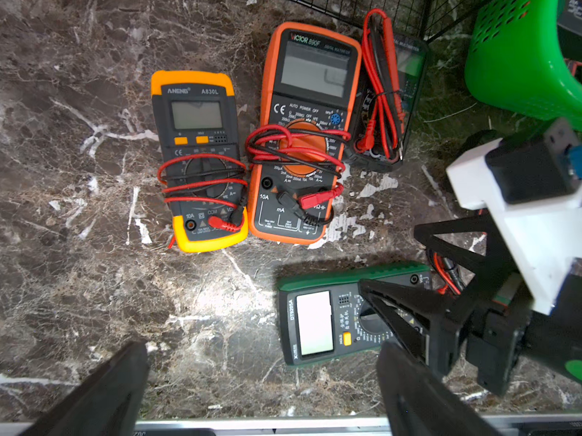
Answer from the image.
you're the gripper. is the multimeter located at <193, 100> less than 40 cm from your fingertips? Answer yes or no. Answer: Yes
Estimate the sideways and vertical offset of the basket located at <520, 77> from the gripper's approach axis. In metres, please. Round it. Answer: To line the gripper up with the basket located at <520, 77> in its own frame, it should move 0.21 m to the right and 0.09 m up.
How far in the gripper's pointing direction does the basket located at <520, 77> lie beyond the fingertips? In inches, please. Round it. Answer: 6 in ahead.
